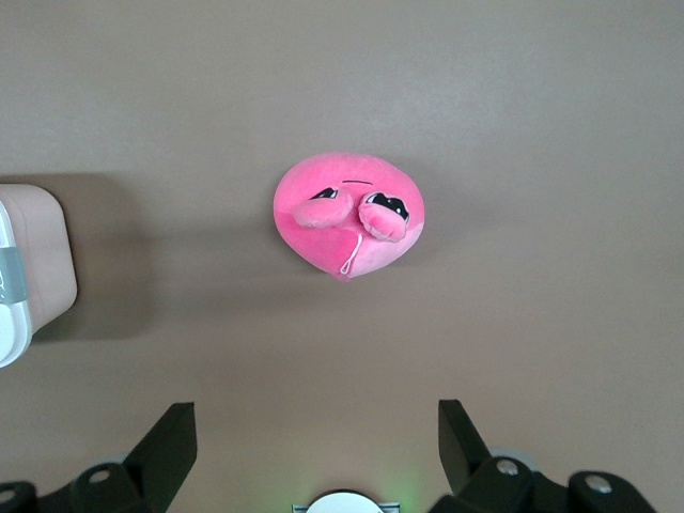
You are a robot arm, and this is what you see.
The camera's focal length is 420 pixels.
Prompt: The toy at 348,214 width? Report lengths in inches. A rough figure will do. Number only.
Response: 6

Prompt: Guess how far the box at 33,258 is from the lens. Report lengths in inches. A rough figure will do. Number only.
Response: 20

